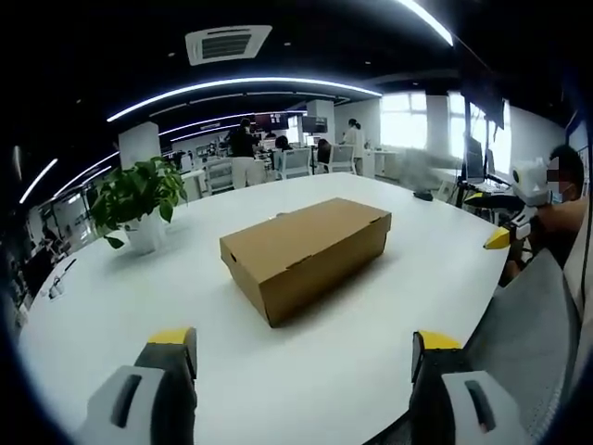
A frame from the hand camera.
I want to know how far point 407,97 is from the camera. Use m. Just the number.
3.492
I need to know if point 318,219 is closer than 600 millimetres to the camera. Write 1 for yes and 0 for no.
1
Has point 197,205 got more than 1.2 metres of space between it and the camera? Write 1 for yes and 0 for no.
0
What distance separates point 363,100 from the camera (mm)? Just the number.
4644
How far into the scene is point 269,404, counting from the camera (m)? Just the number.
0.160
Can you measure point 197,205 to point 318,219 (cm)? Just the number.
77.9
